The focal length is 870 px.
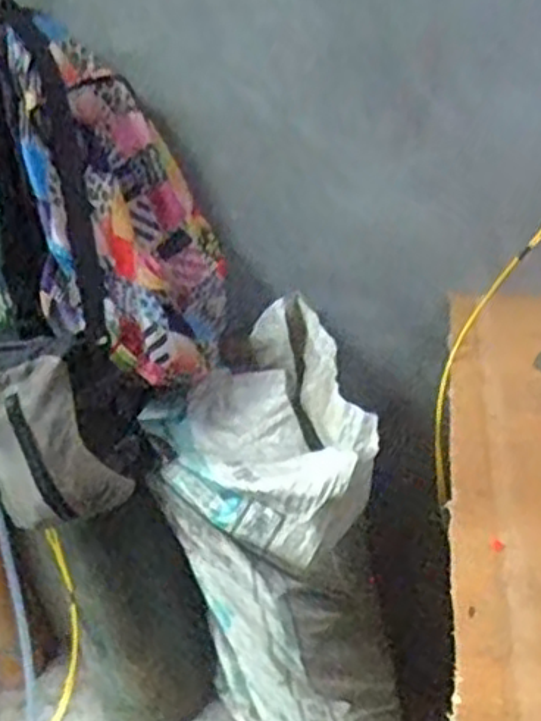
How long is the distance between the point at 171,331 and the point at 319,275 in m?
0.320

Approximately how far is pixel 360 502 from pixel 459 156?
20.68 inches

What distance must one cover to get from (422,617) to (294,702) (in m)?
0.277

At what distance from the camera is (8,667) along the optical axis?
176.3 centimetres

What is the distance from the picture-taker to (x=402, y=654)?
57.17 inches

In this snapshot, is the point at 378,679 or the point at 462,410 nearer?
the point at 462,410

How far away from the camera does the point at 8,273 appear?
120.5 centimetres

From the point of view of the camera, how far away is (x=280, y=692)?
1375mm

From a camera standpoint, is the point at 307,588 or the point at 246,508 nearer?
the point at 246,508

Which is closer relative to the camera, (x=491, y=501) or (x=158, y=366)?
(x=491, y=501)

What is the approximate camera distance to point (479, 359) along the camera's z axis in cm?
116.6

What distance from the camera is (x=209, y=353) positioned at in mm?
1309

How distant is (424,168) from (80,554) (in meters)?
0.845

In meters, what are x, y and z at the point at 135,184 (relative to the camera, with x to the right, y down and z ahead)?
(-0.182, -0.239, 1.216)

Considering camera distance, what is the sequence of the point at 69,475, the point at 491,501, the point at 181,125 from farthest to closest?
the point at 181,125, the point at 69,475, the point at 491,501

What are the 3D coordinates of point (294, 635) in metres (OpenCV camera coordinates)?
(0.037, 0.419, 1.305)

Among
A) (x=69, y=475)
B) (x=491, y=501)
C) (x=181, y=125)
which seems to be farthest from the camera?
(x=181, y=125)

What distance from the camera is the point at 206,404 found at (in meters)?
1.301

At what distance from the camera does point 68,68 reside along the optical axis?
1143 millimetres

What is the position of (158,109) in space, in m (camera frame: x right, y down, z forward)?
(-0.164, -0.368, 1.313)

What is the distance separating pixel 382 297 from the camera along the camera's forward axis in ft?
4.726

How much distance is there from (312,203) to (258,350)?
0.244 meters

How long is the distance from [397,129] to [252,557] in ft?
2.169
